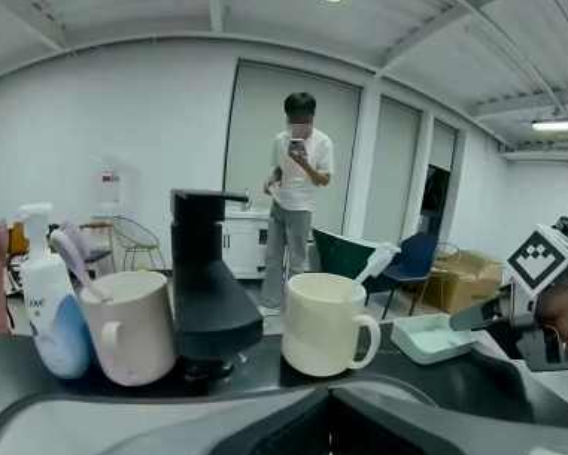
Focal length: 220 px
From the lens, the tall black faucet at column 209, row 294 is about 0.13 meters away.
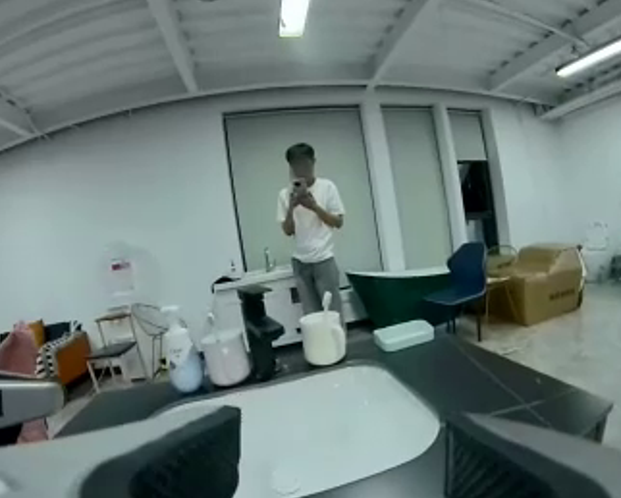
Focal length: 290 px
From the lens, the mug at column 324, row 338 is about 0.54 meters away.
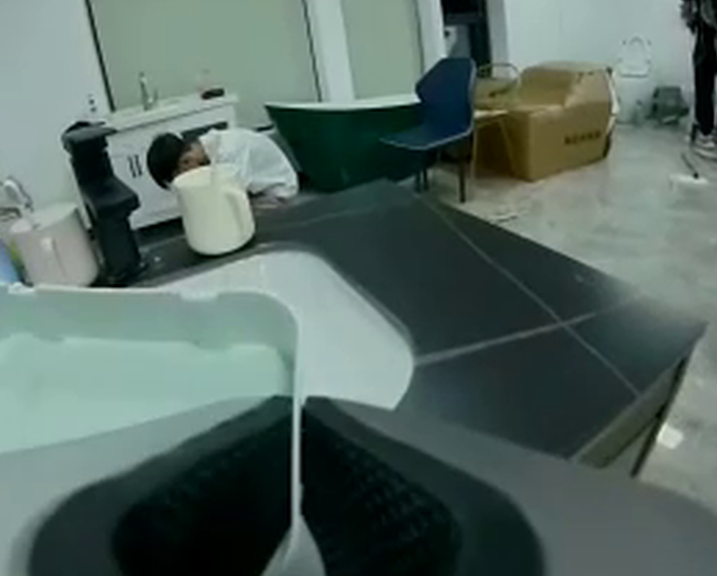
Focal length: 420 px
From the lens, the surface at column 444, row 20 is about 3.30 meters away.
